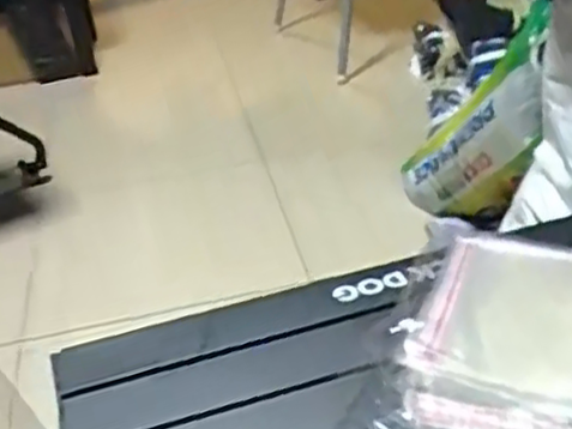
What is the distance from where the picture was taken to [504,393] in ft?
1.72

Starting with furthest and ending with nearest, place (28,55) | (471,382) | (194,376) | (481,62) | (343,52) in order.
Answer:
1. (28,55)
2. (343,52)
3. (481,62)
4. (194,376)
5. (471,382)

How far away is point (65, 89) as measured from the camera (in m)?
2.51

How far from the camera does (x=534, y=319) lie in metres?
0.56

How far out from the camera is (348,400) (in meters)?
0.54

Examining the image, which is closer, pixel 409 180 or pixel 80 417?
pixel 80 417

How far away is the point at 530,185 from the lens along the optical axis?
3.361ft

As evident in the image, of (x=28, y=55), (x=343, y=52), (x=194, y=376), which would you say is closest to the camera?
(x=194, y=376)

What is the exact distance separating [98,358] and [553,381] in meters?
0.33

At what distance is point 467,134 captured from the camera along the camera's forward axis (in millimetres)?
1286

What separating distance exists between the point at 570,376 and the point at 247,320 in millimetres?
244

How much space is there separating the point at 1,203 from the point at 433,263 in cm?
142.0

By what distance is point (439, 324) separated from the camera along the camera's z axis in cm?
56.7

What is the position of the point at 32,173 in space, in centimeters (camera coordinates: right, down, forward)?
(-59.8, -9.7, 191.1)

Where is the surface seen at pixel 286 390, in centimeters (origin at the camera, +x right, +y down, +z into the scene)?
(0.0, 12.5, 56.5)

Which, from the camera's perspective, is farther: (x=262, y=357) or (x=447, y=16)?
(x=447, y=16)

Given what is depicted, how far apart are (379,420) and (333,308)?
132 mm

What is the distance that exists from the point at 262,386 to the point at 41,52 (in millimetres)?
2293

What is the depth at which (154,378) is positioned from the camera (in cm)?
58.9

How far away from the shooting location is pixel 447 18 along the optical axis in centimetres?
213.2

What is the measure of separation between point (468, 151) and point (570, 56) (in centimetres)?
45.2

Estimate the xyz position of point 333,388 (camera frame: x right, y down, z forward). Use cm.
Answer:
(3.3, 12.2, 55.5)

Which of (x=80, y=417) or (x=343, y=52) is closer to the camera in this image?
(x=80, y=417)
